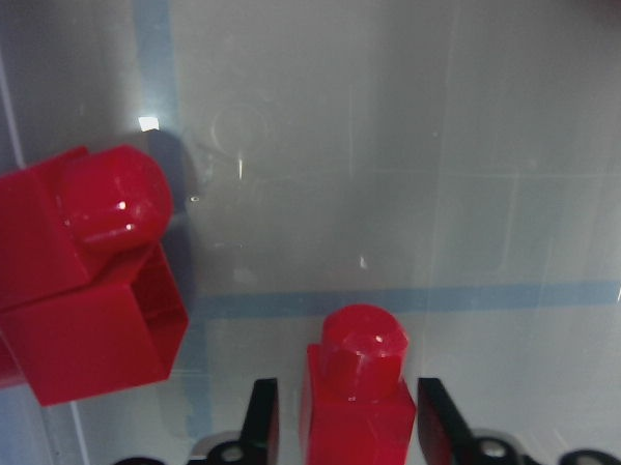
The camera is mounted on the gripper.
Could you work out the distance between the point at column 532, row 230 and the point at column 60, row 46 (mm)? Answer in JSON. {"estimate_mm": 159}
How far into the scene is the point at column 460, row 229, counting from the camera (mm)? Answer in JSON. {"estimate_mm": 164}
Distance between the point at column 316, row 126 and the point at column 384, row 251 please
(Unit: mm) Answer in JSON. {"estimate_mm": 48}
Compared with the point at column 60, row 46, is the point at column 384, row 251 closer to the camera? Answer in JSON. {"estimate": false}
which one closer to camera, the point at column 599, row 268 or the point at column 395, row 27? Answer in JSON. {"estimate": "point at column 395, row 27"}
